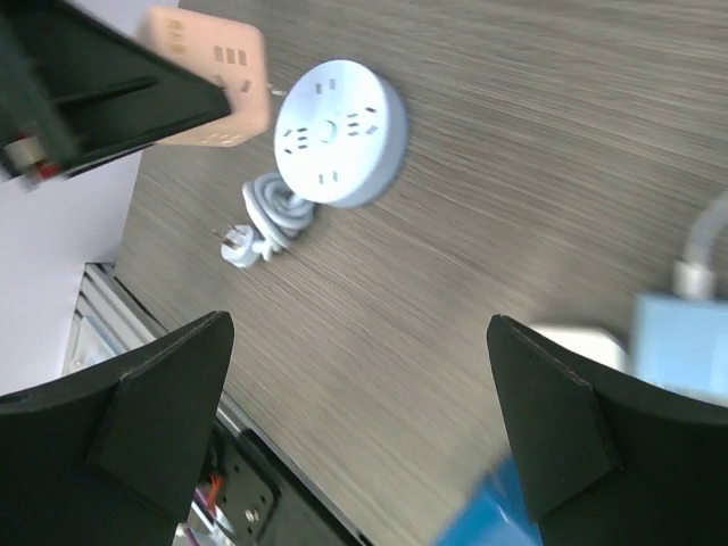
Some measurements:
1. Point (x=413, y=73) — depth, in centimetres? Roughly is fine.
30 centimetres
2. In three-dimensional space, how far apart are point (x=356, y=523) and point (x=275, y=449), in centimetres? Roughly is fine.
10 centimetres
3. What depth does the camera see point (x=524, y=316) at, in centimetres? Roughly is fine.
27 centimetres
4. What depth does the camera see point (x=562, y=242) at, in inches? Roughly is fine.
10 inches
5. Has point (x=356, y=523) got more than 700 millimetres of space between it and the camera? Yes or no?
no
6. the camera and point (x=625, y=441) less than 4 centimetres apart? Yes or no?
no
